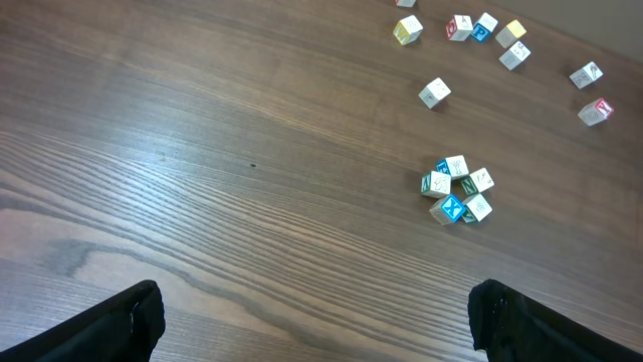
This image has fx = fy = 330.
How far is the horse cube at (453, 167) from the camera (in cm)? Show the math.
Physical size ≈ 3.7 cm
Endpoints: (441, 172), (465, 164)
Size in pixels = √((465 - 441)² + (172 - 164)²) = 25 px
Distance = focal length · physical size / size in pixels = 330 · 3.7 / 25 = 48.8 cm
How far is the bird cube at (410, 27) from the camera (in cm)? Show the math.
Physical size ≈ 4.2 cm
Endpoints: (396, 37), (419, 22)
Size in pixels = √((419 - 396)² + (37 - 22)²) = 27 px
Distance = focal length · physical size / size in pixels = 330 · 4.2 / 27 = 51.3 cm
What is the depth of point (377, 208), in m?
0.460
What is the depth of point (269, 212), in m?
0.431
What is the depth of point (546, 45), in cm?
61.0
